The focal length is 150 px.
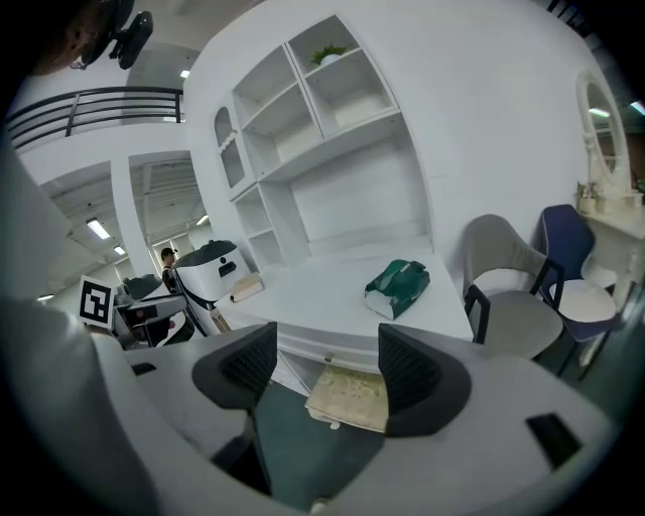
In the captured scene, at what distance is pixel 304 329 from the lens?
37.1cm

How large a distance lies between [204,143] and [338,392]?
7.541ft

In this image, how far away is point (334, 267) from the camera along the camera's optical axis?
2.261 feet

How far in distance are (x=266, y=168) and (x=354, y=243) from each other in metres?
0.669

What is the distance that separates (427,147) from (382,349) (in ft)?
2.712

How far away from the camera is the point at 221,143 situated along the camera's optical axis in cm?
73.8

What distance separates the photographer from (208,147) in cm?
117.8

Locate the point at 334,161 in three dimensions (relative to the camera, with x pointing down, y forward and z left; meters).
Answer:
(-0.499, 0.760, -0.057)

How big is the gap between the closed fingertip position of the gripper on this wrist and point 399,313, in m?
0.270

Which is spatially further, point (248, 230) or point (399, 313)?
point (248, 230)

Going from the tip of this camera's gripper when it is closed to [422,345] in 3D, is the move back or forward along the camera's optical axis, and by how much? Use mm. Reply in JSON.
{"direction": "back", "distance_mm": 50}

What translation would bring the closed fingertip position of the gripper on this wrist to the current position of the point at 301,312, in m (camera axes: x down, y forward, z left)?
(0.124, 0.321, 0.057)

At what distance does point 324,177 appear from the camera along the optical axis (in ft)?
2.697

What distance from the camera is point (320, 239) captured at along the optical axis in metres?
0.974

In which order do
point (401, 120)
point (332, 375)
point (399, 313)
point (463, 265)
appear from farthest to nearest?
1. point (463, 265)
2. point (332, 375)
3. point (401, 120)
4. point (399, 313)

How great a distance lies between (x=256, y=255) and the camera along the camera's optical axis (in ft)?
3.197

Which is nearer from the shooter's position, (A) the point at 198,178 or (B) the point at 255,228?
(B) the point at 255,228

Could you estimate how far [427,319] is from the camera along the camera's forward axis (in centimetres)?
26.0

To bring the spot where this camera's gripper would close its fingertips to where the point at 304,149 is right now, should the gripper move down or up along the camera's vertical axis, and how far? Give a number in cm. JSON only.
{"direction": "up", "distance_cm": 47.5}

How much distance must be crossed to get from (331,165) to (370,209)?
325 mm

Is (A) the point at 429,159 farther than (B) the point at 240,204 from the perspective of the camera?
No

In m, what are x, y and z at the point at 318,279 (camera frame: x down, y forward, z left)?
(0.110, 0.618, 0.019)

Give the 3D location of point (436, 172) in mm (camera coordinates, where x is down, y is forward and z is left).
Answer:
(-368, 556, -520)

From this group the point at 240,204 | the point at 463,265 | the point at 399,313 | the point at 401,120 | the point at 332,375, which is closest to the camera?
the point at 399,313

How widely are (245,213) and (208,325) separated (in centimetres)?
93.7

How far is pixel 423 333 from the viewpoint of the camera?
0.067 m

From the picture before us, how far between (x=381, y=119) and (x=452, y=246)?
662 millimetres
